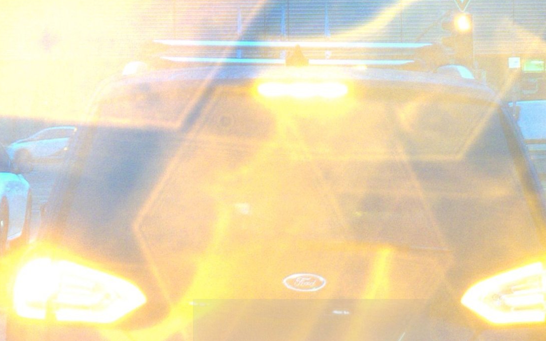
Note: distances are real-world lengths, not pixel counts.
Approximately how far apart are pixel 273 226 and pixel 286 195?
101 millimetres

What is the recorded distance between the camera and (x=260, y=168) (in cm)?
474

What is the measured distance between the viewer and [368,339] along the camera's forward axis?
4740 millimetres

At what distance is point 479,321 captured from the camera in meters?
4.67

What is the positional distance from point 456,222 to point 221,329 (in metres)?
0.71

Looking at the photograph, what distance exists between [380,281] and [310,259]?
0.20 m

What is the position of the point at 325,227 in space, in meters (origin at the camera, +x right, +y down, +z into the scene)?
(0.14, 0.15, 4.71)

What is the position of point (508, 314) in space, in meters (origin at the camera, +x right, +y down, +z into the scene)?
(0.66, 0.40, 4.82)

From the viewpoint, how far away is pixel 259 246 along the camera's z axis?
187 inches

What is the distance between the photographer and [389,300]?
185 inches

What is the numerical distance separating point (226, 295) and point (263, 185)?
12.7 inches

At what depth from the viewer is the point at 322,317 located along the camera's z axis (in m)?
4.71

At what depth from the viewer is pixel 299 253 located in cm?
473

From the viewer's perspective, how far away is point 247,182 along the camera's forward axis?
4790 mm

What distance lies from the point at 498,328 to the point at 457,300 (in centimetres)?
17

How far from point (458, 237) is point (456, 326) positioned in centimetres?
24

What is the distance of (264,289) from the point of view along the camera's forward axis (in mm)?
4717

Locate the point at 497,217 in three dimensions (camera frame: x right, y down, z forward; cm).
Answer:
(62, 13, 471)
